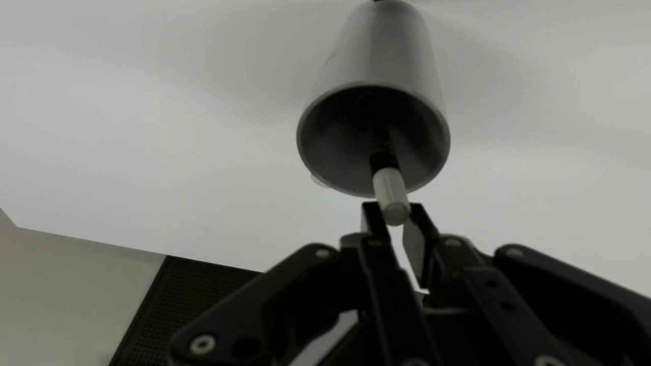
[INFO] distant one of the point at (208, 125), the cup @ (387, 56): the point at (208, 125)
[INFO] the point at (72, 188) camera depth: 494 mm
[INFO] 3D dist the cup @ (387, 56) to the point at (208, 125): 240 mm
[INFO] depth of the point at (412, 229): 156 mm
